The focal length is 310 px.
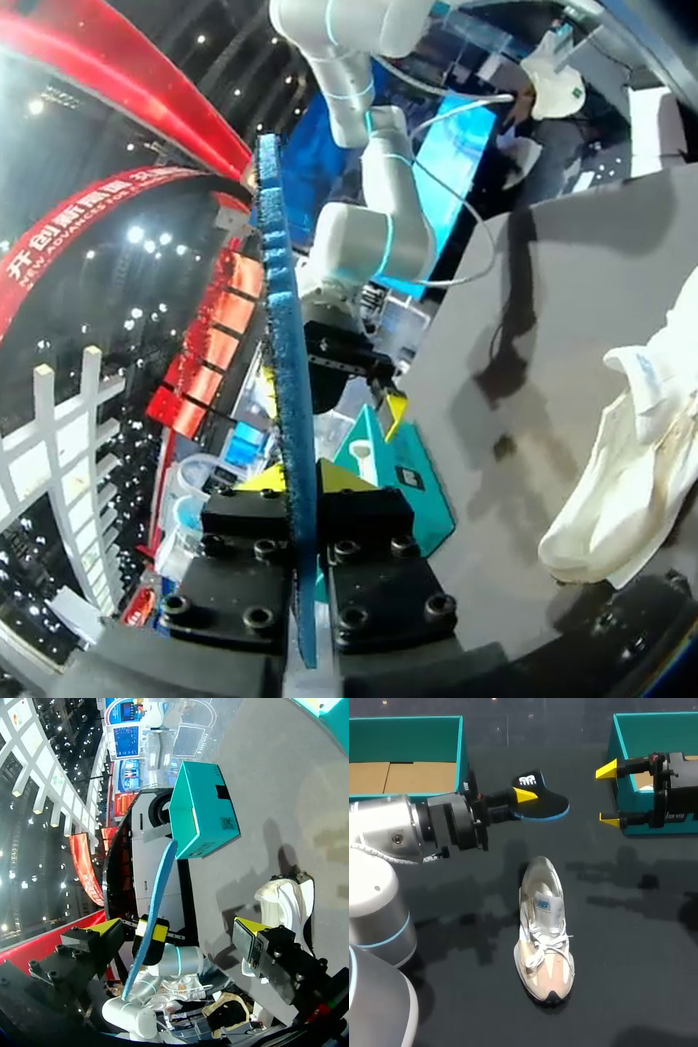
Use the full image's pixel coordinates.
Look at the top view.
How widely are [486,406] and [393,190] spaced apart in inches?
15.06

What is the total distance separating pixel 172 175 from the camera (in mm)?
4128

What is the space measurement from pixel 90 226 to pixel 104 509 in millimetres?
6746

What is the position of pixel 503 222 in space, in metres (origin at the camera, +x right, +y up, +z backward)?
(0.410, 0.323, -0.683)

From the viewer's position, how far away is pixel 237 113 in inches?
193.64

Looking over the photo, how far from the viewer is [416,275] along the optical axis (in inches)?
16.26

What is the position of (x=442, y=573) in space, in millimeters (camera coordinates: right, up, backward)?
(151, -340, -361)

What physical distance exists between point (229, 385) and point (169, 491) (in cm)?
298.2

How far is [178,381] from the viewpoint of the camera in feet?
22.82

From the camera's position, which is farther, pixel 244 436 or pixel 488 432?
pixel 244 436

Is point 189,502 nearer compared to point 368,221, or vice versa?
point 368,221

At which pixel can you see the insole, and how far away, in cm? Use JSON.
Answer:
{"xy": [282, 350], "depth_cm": 7.4}

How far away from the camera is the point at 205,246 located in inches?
262.18

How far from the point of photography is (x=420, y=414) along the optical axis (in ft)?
2.44

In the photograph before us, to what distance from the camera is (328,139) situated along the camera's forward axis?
1.88m

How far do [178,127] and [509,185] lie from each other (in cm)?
469.5

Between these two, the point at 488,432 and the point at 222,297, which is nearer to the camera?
the point at 488,432

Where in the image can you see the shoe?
(653, 439)

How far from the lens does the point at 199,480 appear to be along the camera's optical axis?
546.2 centimetres
